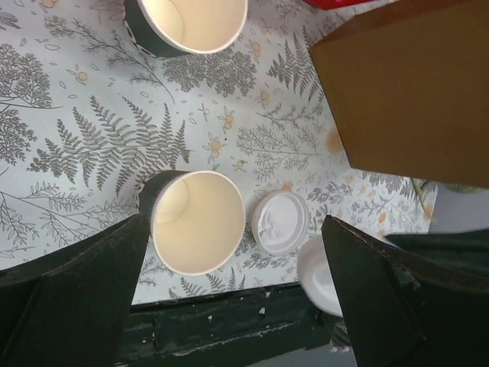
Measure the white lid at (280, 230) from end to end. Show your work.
Physical span: about 9.1 cm
Endpoints: (280, 191), (280, 254)
Span in the image = 254 - 191 = 63 px
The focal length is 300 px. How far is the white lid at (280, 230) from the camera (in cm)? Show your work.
Distance = focal length * physical span / span in the image = 300 * 9.1 / 63 = 43.3 cm
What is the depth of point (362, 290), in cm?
10.3
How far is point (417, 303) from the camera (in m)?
0.07
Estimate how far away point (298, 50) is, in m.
0.40
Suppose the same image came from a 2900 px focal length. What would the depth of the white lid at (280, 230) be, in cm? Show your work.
Distance = focal length * physical span / span in the image = 2900 * 9.1 / 63 = 418.9 cm
